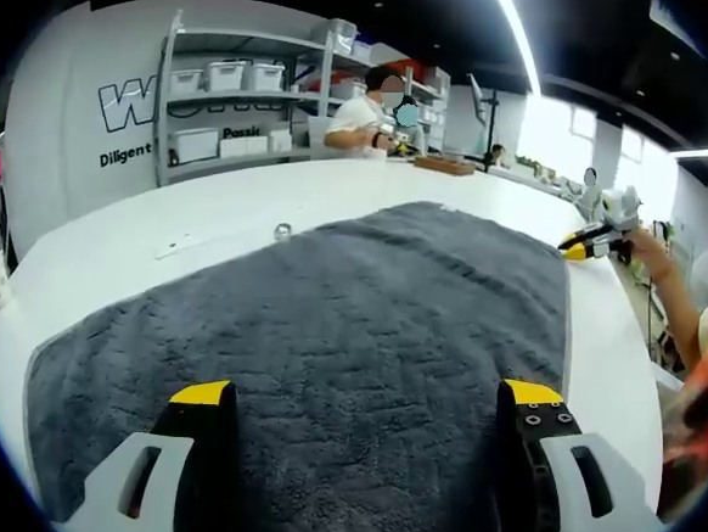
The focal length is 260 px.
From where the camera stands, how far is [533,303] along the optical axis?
8.76 inches

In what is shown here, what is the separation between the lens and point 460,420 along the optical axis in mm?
119

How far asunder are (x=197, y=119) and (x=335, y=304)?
2605 millimetres

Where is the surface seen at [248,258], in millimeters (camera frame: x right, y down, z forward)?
(-116, -8, 268)

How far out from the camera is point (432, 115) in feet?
11.720

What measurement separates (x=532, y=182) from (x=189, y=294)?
3.108 m

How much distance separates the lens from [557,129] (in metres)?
3.345

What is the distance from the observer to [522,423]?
0.214 feet

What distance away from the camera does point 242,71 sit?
1.428 m

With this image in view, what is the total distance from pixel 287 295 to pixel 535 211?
823mm

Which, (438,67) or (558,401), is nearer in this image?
(558,401)

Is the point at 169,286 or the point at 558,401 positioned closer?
the point at 558,401

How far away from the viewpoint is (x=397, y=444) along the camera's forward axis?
0.108 m

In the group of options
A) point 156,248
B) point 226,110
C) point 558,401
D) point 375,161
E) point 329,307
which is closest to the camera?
point 558,401

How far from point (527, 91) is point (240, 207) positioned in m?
5.895

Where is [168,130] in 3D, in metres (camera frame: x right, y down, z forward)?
(-1.688, -1.226, 1.647)

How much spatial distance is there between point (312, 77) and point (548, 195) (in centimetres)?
271.5

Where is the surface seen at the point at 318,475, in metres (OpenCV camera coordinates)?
(-0.018, 0.097, 0.090)

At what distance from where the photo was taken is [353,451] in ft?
0.342

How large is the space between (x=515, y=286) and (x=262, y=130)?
288.4cm

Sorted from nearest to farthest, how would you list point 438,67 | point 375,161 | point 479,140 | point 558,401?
point 558,401, point 375,161, point 479,140, point 438,67

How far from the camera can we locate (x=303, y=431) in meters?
0.112

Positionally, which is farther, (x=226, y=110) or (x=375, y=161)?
(x=226, y=110)
